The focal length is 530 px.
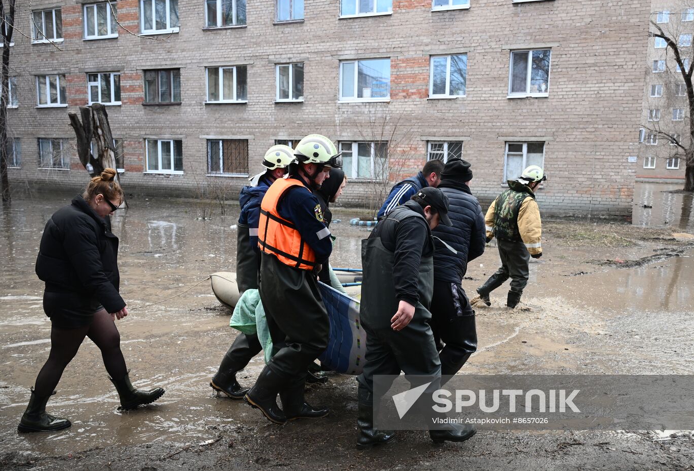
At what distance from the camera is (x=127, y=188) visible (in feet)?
74.7

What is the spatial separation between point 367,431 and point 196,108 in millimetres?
19953

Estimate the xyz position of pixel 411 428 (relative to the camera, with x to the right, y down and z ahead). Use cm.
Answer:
(44, 132, 358)

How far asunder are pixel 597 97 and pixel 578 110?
0.62 m

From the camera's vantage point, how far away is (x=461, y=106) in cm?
1736

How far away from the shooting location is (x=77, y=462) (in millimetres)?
3106

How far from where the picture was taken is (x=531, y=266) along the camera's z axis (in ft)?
30.7

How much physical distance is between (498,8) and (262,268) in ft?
52.6

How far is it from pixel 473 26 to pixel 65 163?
18.9 m

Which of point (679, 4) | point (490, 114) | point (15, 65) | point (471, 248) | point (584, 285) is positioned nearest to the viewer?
point (471, 248)

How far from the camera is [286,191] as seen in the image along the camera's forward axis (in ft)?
11.2

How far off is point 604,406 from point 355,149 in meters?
15.9

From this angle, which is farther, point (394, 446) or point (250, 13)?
point (250, 13)

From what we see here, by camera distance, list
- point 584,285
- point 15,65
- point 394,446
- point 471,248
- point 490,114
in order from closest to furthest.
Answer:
point 394,446 < point 471,248 < point 584,285 < point 490,114 < point 15,65

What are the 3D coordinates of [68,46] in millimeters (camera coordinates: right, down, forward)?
(-12313, -8344, 23310)

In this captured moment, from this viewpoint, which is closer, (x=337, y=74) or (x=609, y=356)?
(x=609, y=356)

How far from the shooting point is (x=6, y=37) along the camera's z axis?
11203 mm

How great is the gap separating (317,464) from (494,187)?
15.3 metres

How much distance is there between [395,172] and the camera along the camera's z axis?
18.3 metres

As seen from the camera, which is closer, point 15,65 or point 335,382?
point 335,382

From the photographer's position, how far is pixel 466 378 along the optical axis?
4412 mm

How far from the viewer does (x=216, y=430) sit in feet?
11.6

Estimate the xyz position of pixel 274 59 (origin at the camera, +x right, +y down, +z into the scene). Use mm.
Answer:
(-2684, -6545, 19653)
